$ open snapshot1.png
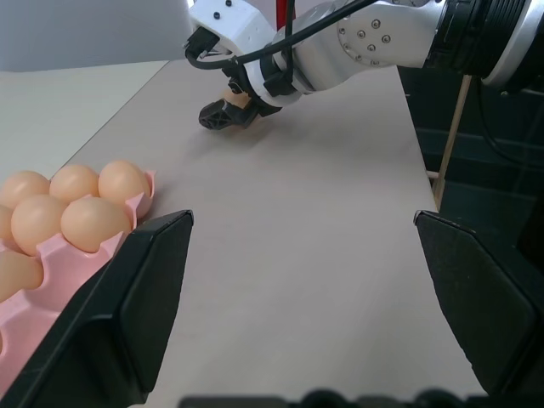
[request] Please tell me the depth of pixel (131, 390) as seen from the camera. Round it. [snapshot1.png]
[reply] Approximately 7 cm.
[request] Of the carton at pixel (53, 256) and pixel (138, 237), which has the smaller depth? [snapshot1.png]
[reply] Pixel (138, 237) is the nearer one.
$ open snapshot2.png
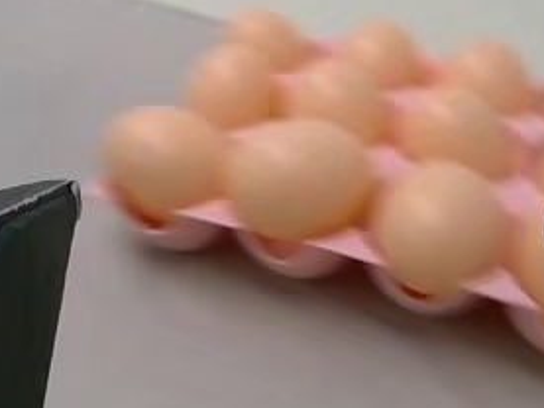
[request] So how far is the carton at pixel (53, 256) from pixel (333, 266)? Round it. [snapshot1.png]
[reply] Roughly 18 cm in a straight line.
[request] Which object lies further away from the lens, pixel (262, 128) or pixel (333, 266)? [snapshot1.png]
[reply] Pixel (262, 128) is more distant.
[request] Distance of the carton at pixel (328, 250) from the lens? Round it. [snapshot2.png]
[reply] 24 cm, roughly.
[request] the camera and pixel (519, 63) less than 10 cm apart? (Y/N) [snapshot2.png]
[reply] N.
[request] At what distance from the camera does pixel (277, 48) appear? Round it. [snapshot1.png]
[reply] About 25 cm from the camera.
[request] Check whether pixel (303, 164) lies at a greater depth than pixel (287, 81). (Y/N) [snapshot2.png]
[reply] N.
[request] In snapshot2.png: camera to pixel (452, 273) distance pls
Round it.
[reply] Its depth is about 23 cm.
